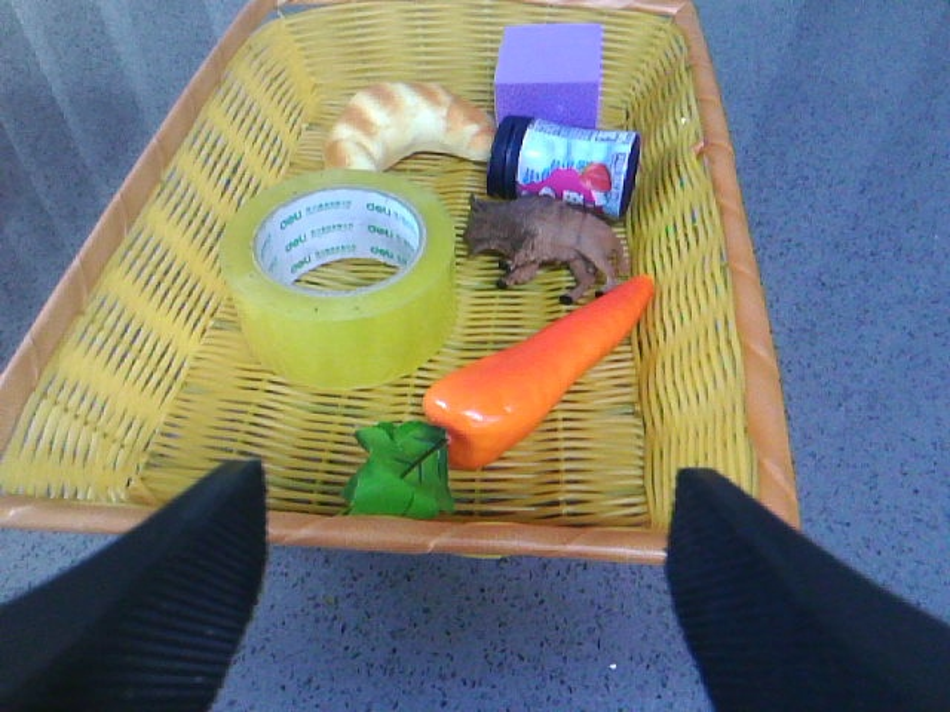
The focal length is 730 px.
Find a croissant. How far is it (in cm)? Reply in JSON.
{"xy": [404, 122], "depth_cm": 43.7}
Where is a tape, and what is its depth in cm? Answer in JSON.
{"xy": [340, 273], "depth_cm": 40.0}
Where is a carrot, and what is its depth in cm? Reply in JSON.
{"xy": [536, 371], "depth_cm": 31.1}
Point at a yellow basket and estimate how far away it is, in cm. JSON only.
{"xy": [714, 282], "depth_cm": 32.0}
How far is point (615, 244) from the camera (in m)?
0.386
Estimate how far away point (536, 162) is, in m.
0.400
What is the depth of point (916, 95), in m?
0.511
